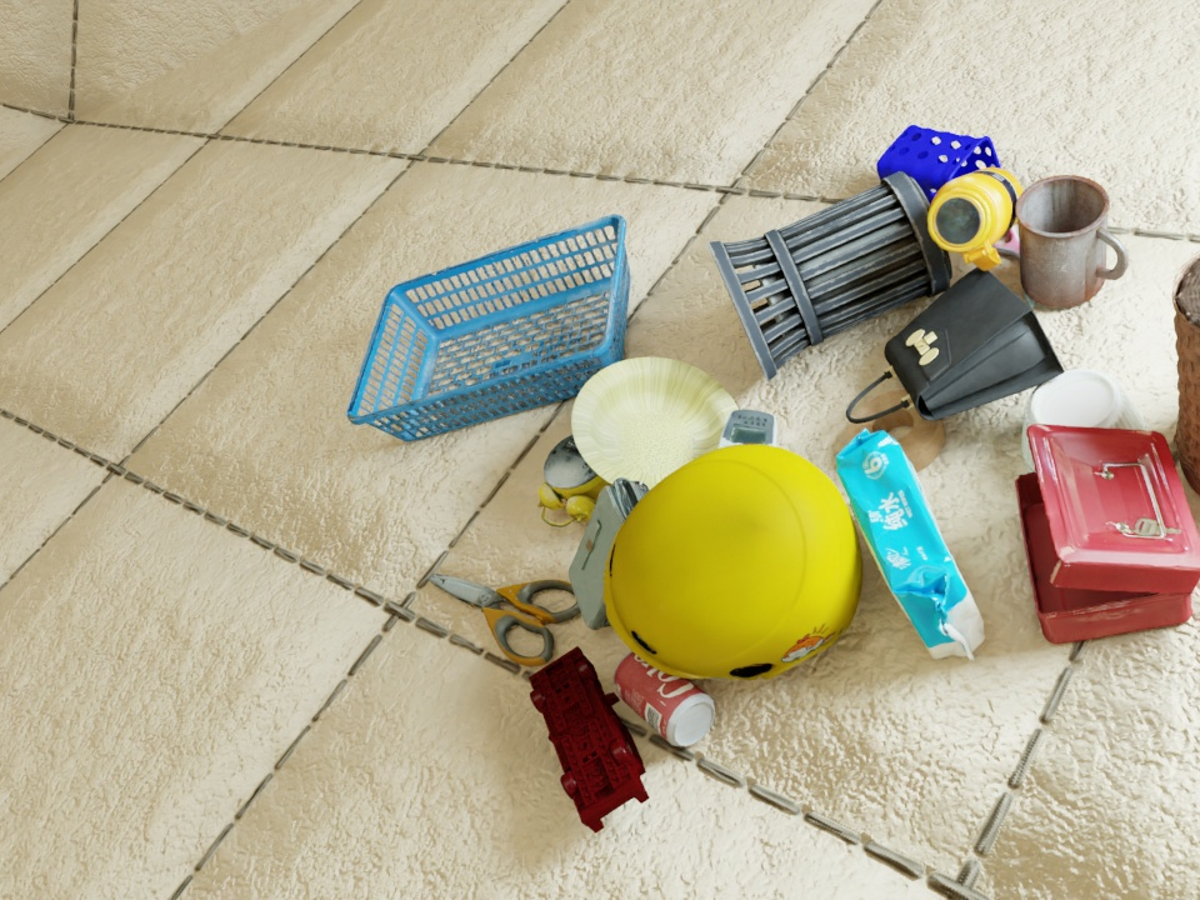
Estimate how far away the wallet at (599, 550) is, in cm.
113.8
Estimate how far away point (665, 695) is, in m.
1.014
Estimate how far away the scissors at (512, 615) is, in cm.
121.7
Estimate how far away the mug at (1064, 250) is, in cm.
116.3
